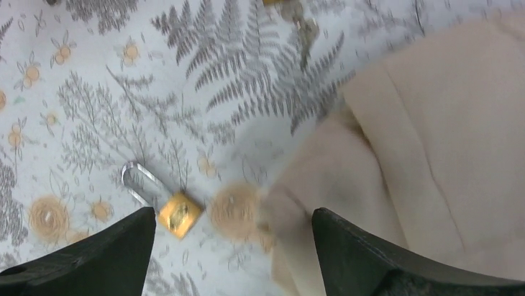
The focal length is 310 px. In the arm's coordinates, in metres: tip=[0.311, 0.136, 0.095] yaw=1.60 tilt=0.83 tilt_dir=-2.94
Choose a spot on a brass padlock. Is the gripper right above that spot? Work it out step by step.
Brass padlock: pixel (180, 212)
Going straight down, the gripper lands at: (257, 193)
Gap right in the image ≈ -0.058 m
Gap up in the image ≈ -0.014 m
Image right, in the arm's axes = (cos(yaw), sin(yaw)) = (cos(1.60), sin(1.60)) = (-0.029, 1.000)
Image up, in the arm's axes = (-sin(yaw), cos(yaw)) = (-1.000, -0.029)
Move = gap right * image right + gap up * image up = -0.058 * (-0.029, 1.000) + (-0.014) * (-1.000, -0.029) = (0.016, -0.058) m
Target = tip + move = (0.311, 0.136) + (0.016, -0.058) = (0.327, 0.078) m
Length of the move = sqrt(0.016^2 + (-0.058)^2) = 0.060 m
Lined up (within 0.02 m)? 0.060 >= 0.02, so no
